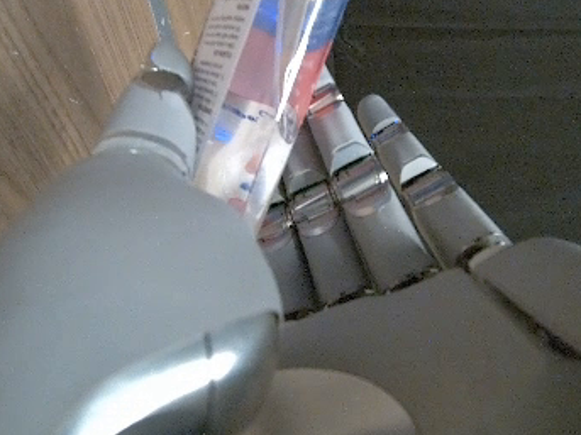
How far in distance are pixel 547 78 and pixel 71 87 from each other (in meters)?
0.549

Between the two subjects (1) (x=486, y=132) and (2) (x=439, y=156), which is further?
(2) (x=439, y=156)

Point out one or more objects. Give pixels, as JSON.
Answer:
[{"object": "clear glue bottle", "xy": [268, 48]}]

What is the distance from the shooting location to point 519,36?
0.462m

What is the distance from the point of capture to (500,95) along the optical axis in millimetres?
519

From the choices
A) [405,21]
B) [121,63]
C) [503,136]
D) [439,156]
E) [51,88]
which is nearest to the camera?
[51,88]

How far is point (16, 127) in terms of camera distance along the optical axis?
202 millimetres

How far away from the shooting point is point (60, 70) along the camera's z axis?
0.220 meters

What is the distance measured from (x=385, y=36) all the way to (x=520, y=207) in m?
0.367

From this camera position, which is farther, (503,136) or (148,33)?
(503,136)

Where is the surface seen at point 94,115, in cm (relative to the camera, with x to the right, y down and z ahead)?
(-12.9, -6.2, 24.9)

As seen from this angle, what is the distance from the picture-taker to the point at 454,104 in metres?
0.546

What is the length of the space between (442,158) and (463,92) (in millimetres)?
114

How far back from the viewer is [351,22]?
0.506 meters

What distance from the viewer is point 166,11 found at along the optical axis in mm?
300

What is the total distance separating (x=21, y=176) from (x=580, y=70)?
60.2cm

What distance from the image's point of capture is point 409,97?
55.7cm

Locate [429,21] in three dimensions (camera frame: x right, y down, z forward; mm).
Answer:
(182, -236, 478)
